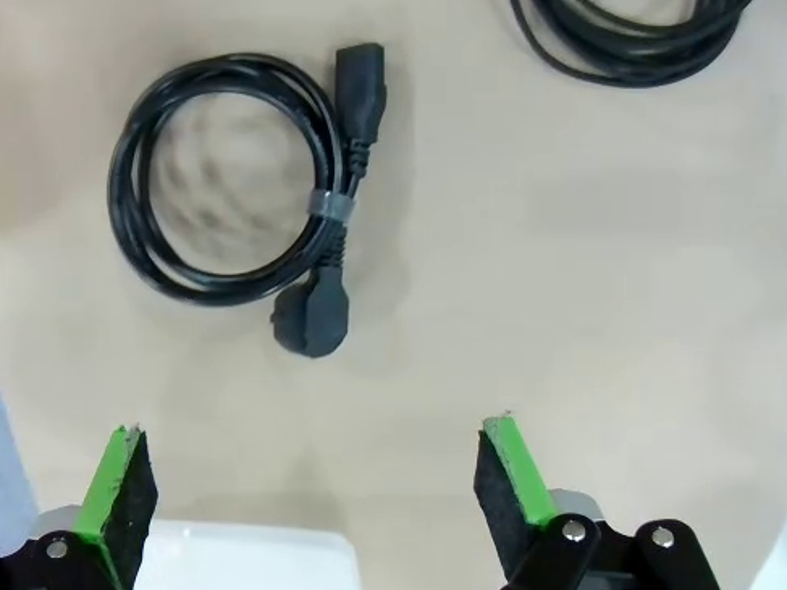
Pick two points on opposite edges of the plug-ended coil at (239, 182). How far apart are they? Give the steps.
Actual size ≈ 12.2 cm
Edge pixels: (218, 306), (262, 53)
Size in pixels = √((262 - 218)² + (306 - 53)²) = 257 px
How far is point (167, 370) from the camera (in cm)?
34.6
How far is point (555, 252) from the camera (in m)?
0.288
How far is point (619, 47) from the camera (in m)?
0.242
